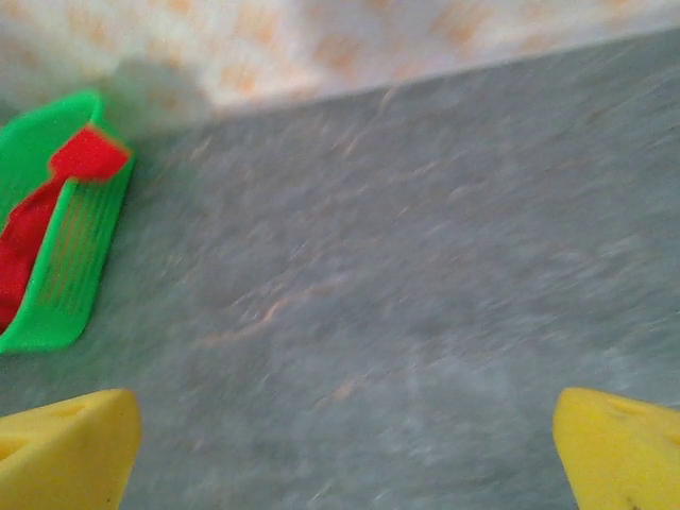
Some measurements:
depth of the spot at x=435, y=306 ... 14 inches
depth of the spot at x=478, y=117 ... 16 inches
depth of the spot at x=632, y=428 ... 3 inches
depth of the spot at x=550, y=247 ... 13 inches
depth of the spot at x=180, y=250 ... 20 inches
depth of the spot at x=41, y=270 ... 18 inches
